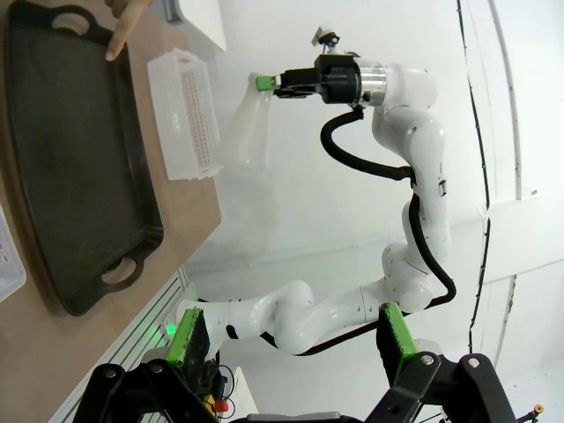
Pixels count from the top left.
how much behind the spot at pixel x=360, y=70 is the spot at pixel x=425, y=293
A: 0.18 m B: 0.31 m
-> A: 0.18 m
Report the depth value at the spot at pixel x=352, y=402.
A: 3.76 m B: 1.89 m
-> B: 1.89 m
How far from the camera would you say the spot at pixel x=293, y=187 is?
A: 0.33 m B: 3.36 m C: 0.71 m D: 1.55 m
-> D: 1.55 m
